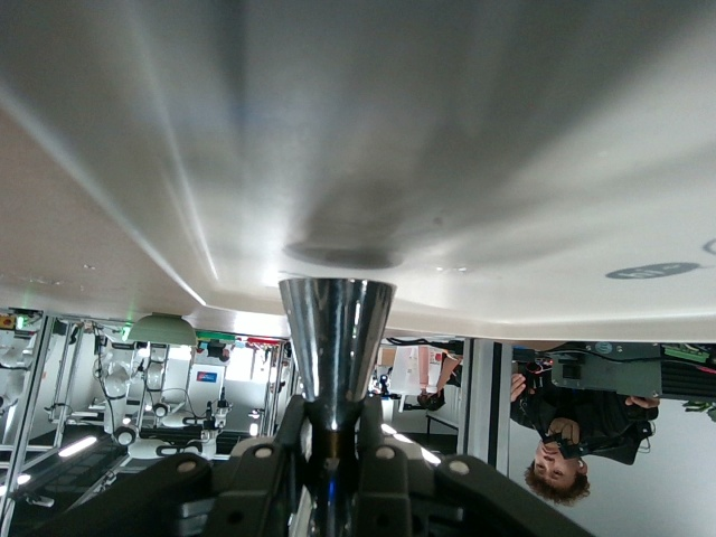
From the camera's viewpoint, is point (222, 263) closer in than point (160, 181)?
1. Yes 2. No
2. No

Between point (554, 330) and point (335, 471), which is at greater depth?
1. point (335, 471) 2. point (554, 330)
2. point (554, 330)

Looking at this photo, what's the depth of point (150, 477)?
1. 11 centimeters 2. 17 centimeters
1. 11 centimeters

Out of point (592, 167) and point (695, 330), which one is the farther away?
1. point (592, 167) 2. point (695, 330)
2. point (695, 330)

